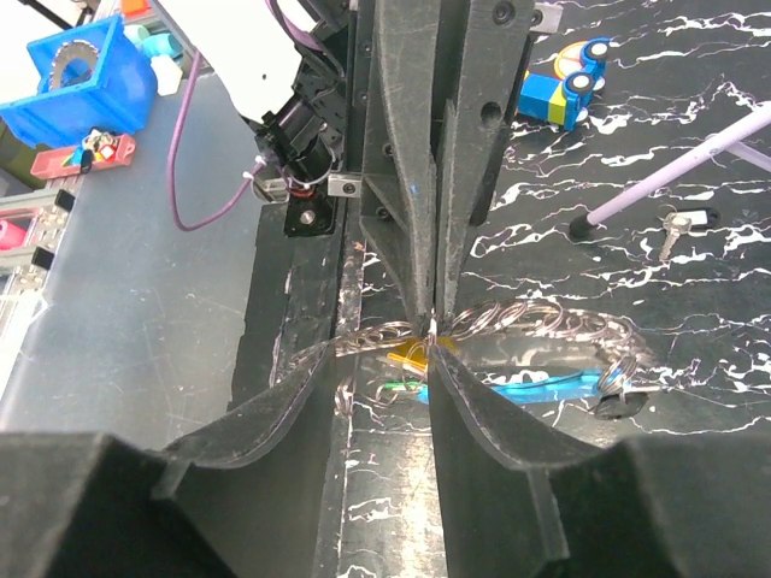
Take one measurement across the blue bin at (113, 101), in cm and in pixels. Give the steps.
True size ≈ 17.5 cm
Opposite edges: (59, 34), (88, 132)
Size in pixels = √((88 - 59)² + (132 - 34)²) = 102 px
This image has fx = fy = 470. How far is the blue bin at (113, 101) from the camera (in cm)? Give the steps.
Depth = focal length · true size / size in pixels = 470 · 17.5 / 102 = 80.6 cm
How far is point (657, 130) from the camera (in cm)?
52.1
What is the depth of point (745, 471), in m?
0.032
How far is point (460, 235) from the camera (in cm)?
16.4
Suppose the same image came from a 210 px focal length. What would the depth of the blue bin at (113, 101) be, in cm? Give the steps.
Depth = focal length · true size / size in pixels = 210 · 17.5 / 102 = 36.0 cm
